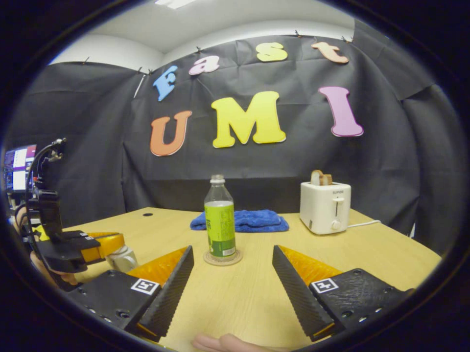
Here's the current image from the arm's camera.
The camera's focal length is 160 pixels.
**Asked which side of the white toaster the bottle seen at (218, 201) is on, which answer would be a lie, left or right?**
Right.

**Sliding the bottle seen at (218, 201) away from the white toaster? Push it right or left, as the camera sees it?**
Left.

